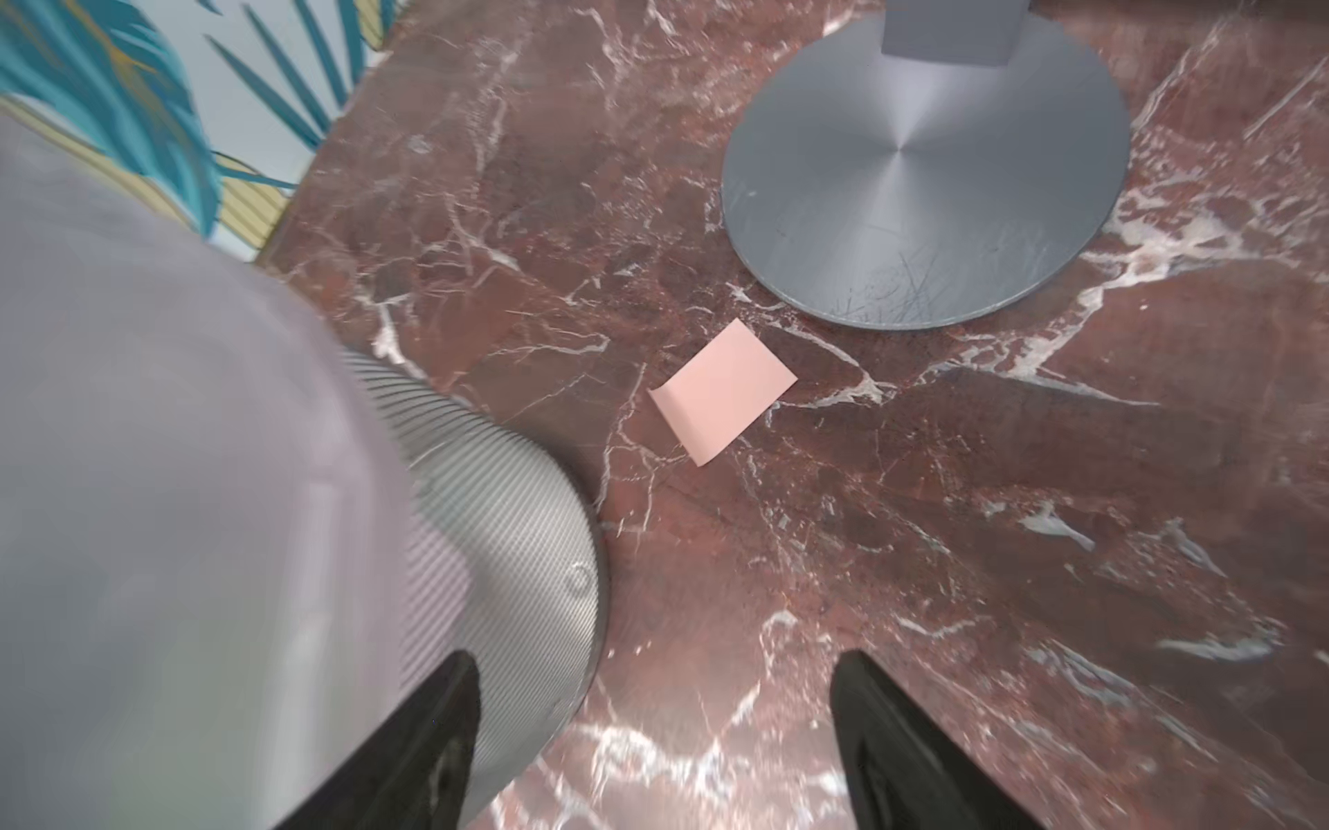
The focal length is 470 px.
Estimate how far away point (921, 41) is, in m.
0.258
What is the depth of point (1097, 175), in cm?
22.2
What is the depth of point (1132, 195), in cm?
22.7
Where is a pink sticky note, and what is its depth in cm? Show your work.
Location: (736, 378)
Edges: (673, 430), (768, 351)
Span in pixels = √((768 - 673)² + (430 - 351)²) = 124 px
Physical span ≈ 6.9 cm
Depth = focal length · physical span / span in pixels = 470 · 6.9 / 124 = 26.2 cm
